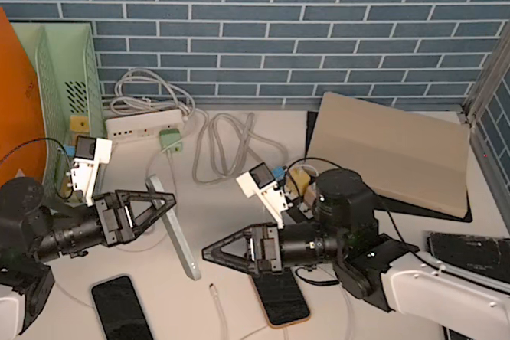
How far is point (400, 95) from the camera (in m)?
1.258
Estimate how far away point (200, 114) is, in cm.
121.6
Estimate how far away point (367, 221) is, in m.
0.693
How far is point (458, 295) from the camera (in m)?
0.561
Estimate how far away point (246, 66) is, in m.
1.188
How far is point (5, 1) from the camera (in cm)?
106.6
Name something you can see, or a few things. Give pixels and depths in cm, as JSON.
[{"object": "right phone pink case", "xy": [279, 292], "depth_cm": 94.3}, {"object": "coiled white power cord", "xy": [221, 145], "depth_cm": 117.8}, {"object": "white power strip", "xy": [148, 128], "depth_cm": 115.9}]
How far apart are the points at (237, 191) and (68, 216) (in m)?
0.232
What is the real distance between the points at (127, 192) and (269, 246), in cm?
19.2
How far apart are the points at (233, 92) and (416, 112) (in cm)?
40.4
